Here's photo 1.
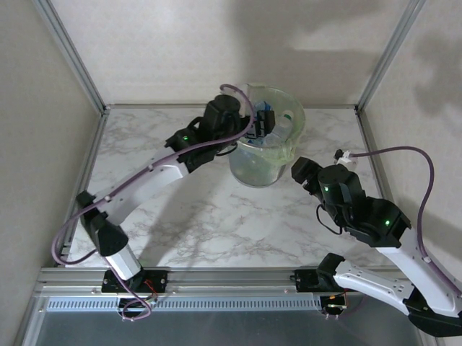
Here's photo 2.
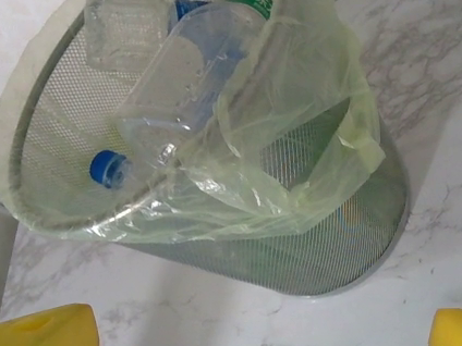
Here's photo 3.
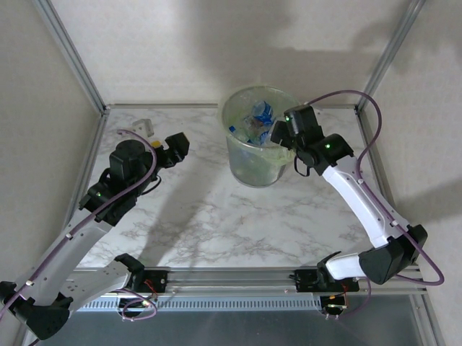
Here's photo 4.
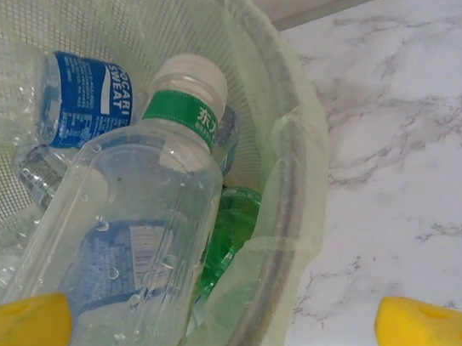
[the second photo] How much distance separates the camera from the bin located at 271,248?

roughly 12.2 inches

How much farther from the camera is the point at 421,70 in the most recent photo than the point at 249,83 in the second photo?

9.3 inches

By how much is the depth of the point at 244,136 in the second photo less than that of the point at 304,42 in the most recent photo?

11.5 inches

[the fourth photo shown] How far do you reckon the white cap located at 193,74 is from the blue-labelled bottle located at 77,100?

roughly 3.2 inches

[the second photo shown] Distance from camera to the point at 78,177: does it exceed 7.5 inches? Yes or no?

yes

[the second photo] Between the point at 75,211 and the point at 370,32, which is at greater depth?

the point at 370,32

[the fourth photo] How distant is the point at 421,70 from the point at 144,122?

roughly 16.4 inches

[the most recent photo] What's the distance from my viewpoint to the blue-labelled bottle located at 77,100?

roughly 7.9 inches

